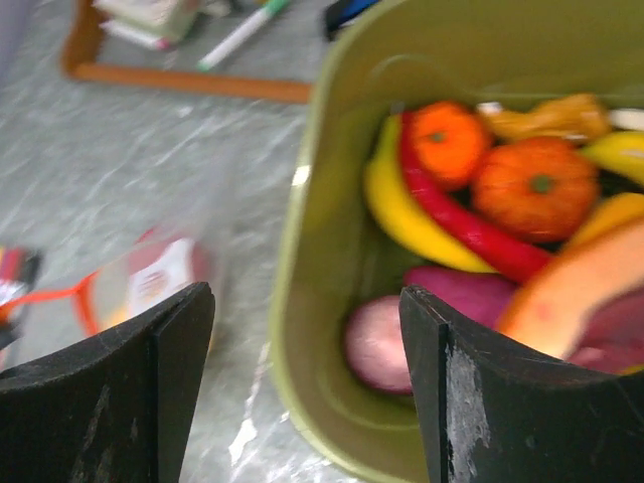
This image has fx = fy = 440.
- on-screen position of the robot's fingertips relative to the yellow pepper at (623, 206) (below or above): below
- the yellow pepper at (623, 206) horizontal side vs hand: right
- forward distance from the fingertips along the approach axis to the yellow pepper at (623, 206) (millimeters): 115
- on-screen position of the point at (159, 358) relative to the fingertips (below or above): below
